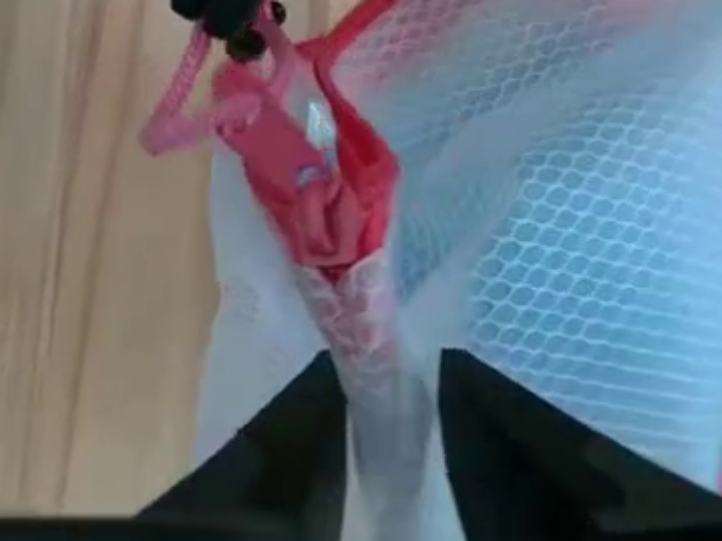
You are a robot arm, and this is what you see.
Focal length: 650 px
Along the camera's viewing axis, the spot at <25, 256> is two hundred seven millimetres out.
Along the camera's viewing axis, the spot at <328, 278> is ninety millimetres out.
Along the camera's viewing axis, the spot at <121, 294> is two hundred seventeen millimetres out.
